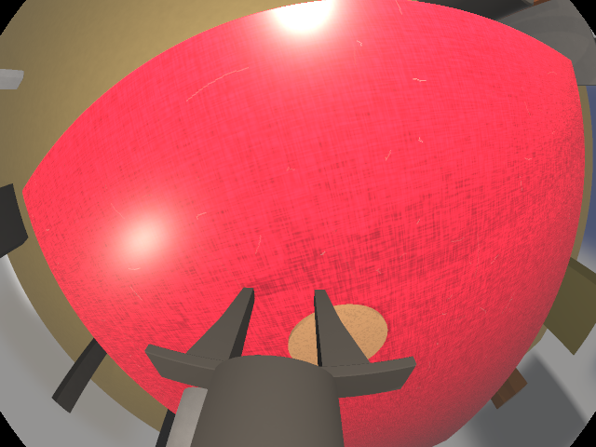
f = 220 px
[INFO] the coaster @ (354, 319) depth value: 15.5 centimetres.
[INFO] range to the surface at (468, 379): 24.4 centimetres.
[INFO] camera range to the surface at (436, 129): 11.4 centimetres.
[INFO] the surface at (468, 300)/the surface at (409, 195) farther from lens: The surface at (468, 300).
